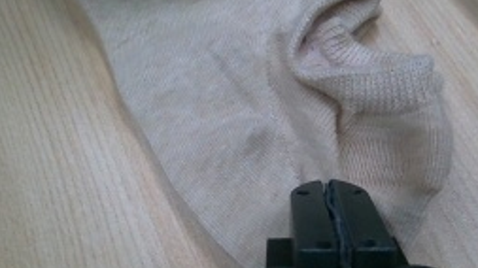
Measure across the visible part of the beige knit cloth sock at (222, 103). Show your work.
Real size: about 6.9 cm
Edge pixels: (149, 141), (356, 36)
Size in pixels = sqrt((356 - 149)^2 + (141 - 36)^2) = 232 px
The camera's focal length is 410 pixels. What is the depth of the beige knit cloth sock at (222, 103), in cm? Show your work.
Depth = focal length * real size / size in pixels = 410 * 6.9 / 232 = 12.2 cm
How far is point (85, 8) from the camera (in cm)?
14.6
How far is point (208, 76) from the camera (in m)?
0.132
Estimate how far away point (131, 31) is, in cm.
14.2
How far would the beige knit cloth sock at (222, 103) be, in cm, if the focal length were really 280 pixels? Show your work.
Depth = focal length * real size / size in pixels = 280 * 6.9 / 232 = 8.3 cm
